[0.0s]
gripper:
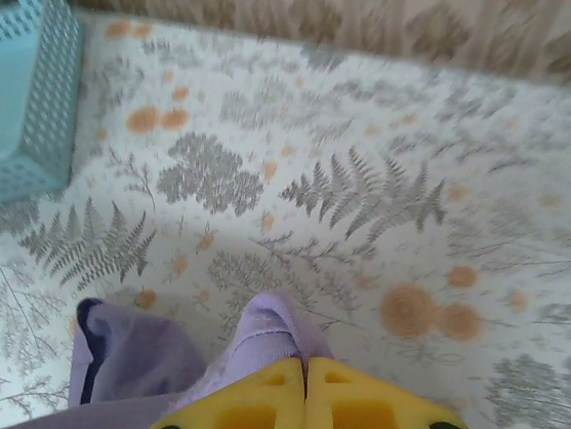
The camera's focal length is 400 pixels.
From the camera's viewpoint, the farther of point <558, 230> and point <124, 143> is point <124, 143>.
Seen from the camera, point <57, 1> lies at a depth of 51 cm.
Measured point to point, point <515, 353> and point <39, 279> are 45 cm apart.
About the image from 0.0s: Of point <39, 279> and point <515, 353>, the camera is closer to point <515, 353>.
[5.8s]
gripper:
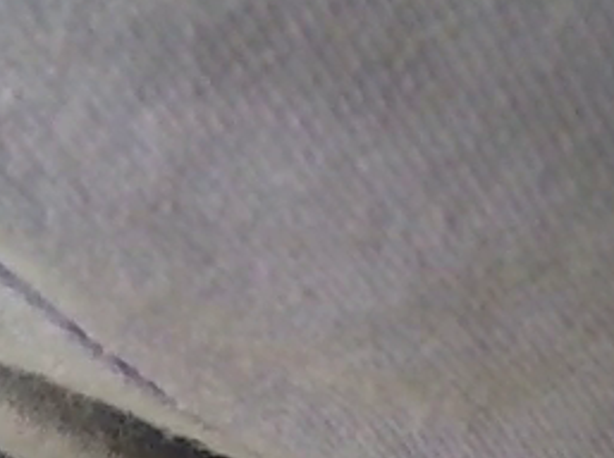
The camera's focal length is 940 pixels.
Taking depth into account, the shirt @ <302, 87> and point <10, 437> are 4 cm apart.
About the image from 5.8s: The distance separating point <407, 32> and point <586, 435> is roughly 3 cm.
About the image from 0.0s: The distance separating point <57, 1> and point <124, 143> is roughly 21 cm.
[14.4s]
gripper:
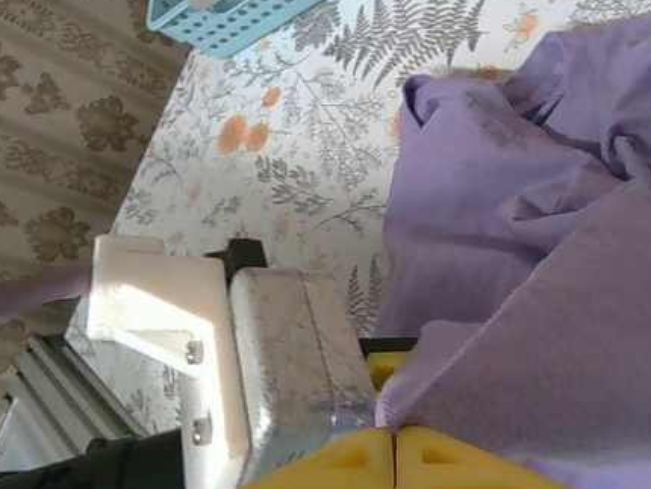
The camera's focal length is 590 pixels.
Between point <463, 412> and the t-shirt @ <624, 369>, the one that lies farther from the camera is the t-shirt @ <624, 369>.
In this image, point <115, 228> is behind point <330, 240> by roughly 23 cm.
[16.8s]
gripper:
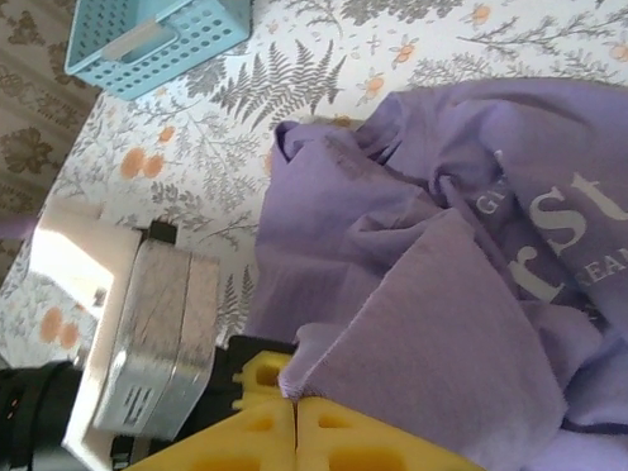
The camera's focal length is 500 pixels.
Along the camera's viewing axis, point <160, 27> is 48 cm out.
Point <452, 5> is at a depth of 40 cm.
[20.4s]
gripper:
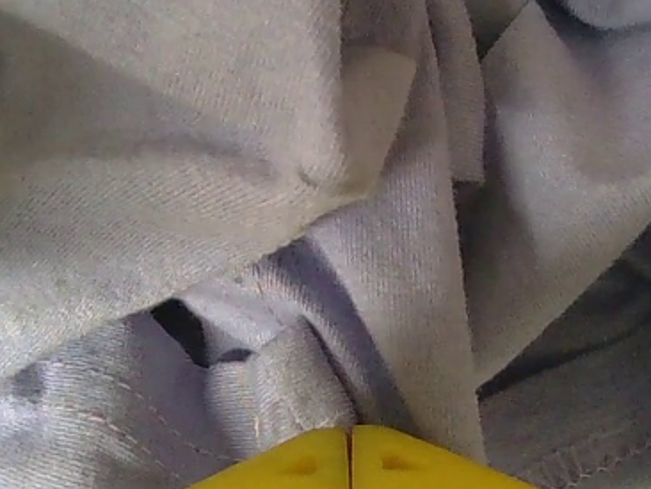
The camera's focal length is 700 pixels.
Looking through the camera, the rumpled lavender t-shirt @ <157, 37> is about 8 cm away.
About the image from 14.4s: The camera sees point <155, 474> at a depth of 18 cm.
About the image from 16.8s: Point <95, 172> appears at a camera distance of 59 cm.
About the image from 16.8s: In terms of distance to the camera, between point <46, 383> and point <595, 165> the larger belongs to point <595, 165>.
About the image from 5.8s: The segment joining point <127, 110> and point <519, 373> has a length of 3 cm.
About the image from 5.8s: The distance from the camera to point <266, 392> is 7 cm.
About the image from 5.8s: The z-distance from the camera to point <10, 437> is 8 cm.
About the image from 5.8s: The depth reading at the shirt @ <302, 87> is 5 cm.
